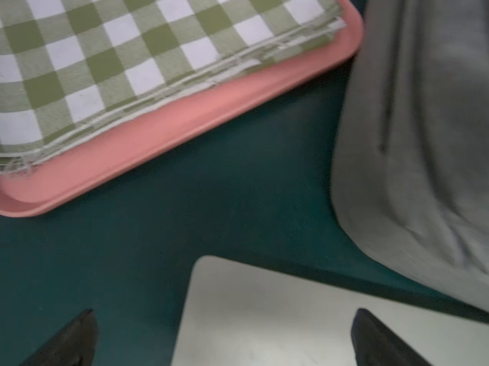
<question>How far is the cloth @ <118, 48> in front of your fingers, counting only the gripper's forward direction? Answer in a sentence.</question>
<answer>The fingertips would come level with the cloth @ <118, 48> after a forward move of 16.5 centimeters.</answer>
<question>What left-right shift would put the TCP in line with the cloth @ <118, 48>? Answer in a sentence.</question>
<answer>The TCP must translate sideways to align with the cloth @ <118, 48>, by 8.4 centimeters to the left.</answer>
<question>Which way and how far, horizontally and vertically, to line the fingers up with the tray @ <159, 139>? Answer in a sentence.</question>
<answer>The planar move that aligns the end effector with the tray @ <159, 139> is 4.8 centimeters to the left and 3.1 centimeters up.</answer>
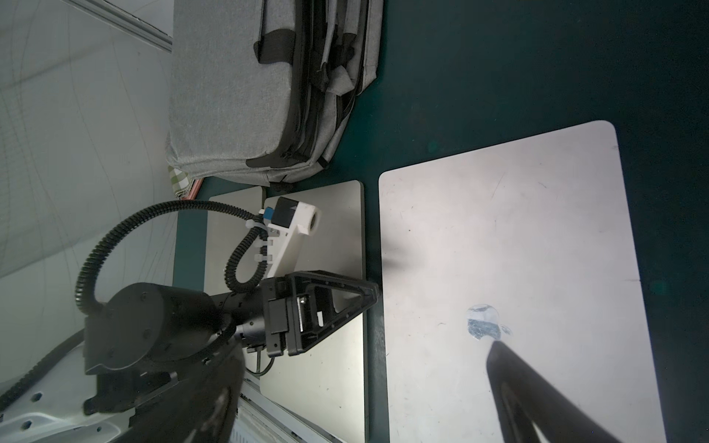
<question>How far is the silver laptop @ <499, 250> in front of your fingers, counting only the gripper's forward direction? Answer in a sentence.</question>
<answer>The fingertips would come level with the silver laptop after a forward move of 13.7 centimeters.</answer>
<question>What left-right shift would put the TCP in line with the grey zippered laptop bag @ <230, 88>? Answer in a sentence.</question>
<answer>The TCP must translate sideways to align with the grey zippered laptop bag, by 18.9 centimeters to the left.</answer>
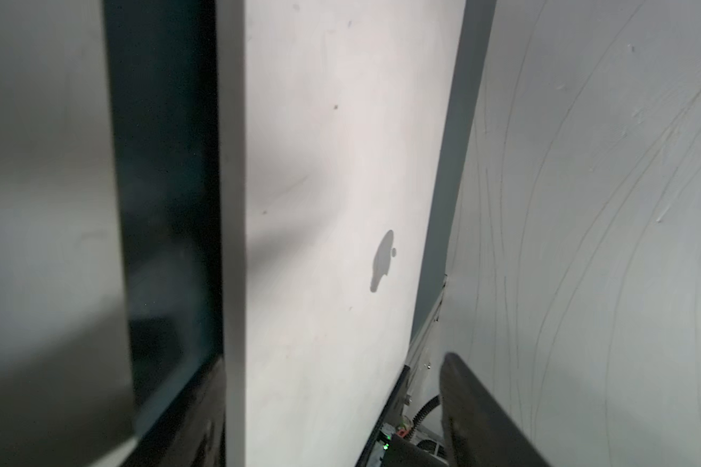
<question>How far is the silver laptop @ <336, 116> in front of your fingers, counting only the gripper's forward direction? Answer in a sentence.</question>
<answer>The fingertips would come level with the silver laptop @ <336, 116> after a forward move of 4.9 centimeters.</answer>
